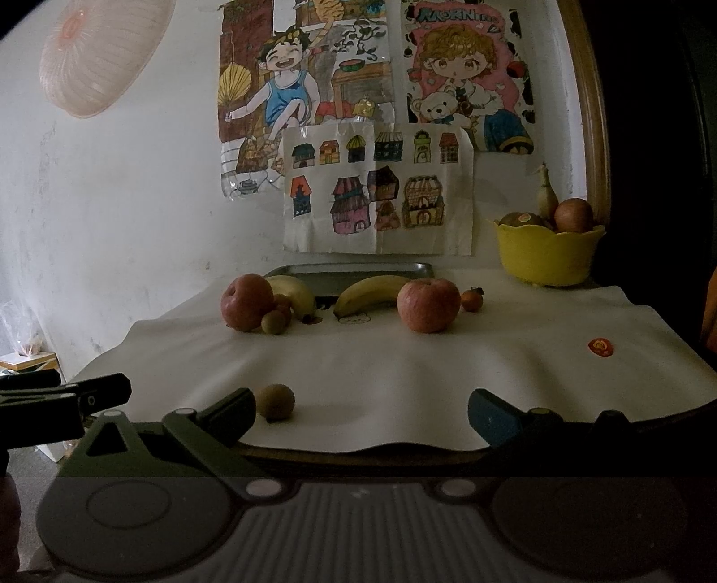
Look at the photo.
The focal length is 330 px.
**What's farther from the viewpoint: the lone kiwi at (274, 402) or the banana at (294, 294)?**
The banana, it's more distant.

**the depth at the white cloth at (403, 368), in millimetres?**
Roughly 305 millimetres.

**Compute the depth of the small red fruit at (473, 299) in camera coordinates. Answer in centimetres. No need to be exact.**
That's 42 centimetres.

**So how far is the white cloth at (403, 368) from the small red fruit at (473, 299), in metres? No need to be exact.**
Just about 0.17 metres.

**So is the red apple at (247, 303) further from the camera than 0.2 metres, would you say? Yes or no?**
Yes.

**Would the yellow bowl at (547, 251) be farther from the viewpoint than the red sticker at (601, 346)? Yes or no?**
Yes.

